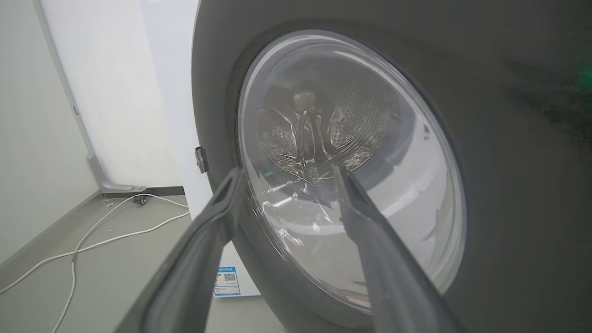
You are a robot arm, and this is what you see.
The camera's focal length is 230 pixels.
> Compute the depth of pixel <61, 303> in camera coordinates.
64 centimeters from the camera.
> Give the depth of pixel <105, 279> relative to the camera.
72 centimeters.
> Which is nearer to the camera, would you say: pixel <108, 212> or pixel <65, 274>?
Pixel <65, 274> is closer.
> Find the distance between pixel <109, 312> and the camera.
Pixel <109, 312> sits about 62 centimeters away.
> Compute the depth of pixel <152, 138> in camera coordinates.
About 105 centimeters from the camera.
